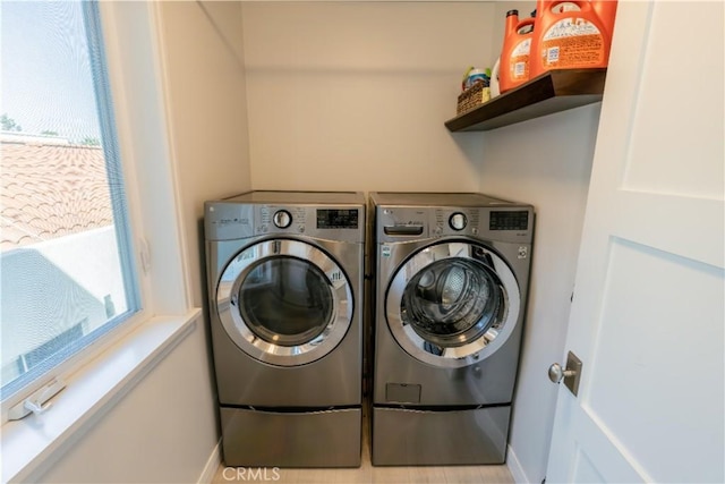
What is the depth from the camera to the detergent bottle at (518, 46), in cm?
112.7
